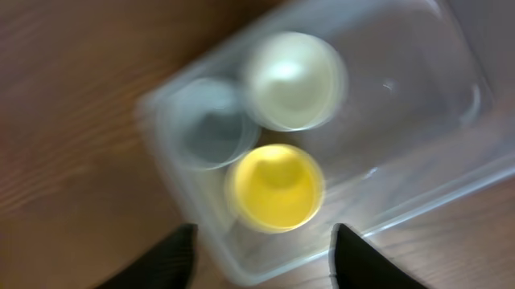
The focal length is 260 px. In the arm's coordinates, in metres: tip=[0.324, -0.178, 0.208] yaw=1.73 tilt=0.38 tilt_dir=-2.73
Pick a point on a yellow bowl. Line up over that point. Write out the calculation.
Yellow bowl: at (276, 177)
Going straight down, the gripper lands at: (274, 165)
Gap right in the image: about 0.002 m
Gap up in the image: about -0.012 m
Image right, in the arm's axes = (cos(yaw), sin(yaw)) = (cos(1.73), sin(1.73)) = (-0.159, 0.987)
Image up, in the arm's axes = (-sin(yaw), cos(yaw)) = (-0.987, -0.159)
Move = gap right * image right + gap up * image up = 0.002 * (-0.159, 0.987) + (-0.012) * (-0.987, -0.159) = (0.012, 0.004) m
Goal = tip + move = (0.324, -0.178) + (0.012, 0.004) = (0.336, -0.174) m
Distance to move = sqrt(0.012^2 + 0.004^2) = 0.013 m
Lined up to begin with (within 0.02 m)? 0.013 < 0.02, so yes
